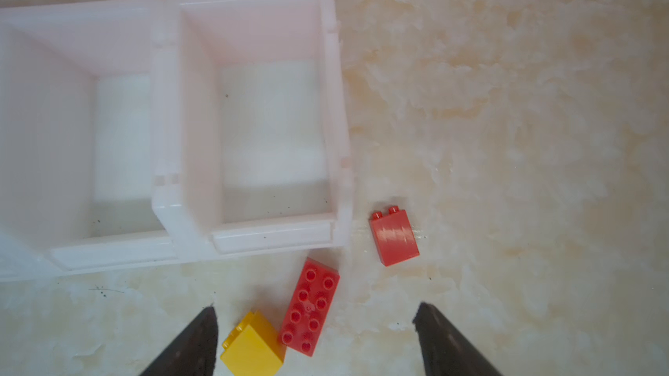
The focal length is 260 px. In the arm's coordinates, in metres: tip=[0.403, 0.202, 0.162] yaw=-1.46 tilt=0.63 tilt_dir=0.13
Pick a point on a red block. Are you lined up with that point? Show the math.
Red block: pixel (318, 281)
Spot straight below the gripper: (316, 260)
Offset right in the picture ≈ 0.002 m
Offset up in the picture ≈ -0.014 m
Picture right, in the arm's axes = (cos(yaw), sin(yaw)) = (cos(-1.46), sin(-1.46)) = (0.111, -0.994)
Picture up, in the arm's axes = (-sin(yaw), cos(yaw)) = (0.994, 0.111)
Move = offset right × picture right + offset up × picture up = 0.002 × (0.111, -0.994) + (-0.014) × (0.994, 0.111) = (-0.014, -0.004) m
Goal = tip + move = (0.403, 0.202) + (-0.014, -0.004) = (0.389, 0.198) m
Length of the move = √((-0.014)² + (-0.004)²) = 0.015 m
Lined up (within 0.02 m)? 0.015 < 0.02, so yes
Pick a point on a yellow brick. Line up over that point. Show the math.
Yellow brick: pixel (252, 356)
Spot straight below the gripper: (316, 260)
Offset right in the picture ≈ -0.048 m
Offset up in the picture ≈ -0.063 m
Picture right, in the arm's axes = (cos(yaw), sin(yaw)) = (cos(-1.46), sin(-1.46)) = (0.111, -0.994)
Picture up, in the arm's axes = (-sin(yaw), cos(yaw)) = (0.994, 0.111)
Move = offset right × picture right + offset up × picture up = -0.048 × (0.111, -0.994) + (-0.063) × (0.994, 0.111) = (-0.068, 0.041) m
Goal = tip + move = (0.403, 0.202) + (-0.068, 0.041) = (0.335, 0.243) m
Length of the move = √((-0.068)² + 0.041²) = 0.079 m
Lined up before the move (within 0.02 m)? 0.079 ≥ 0.02, so no
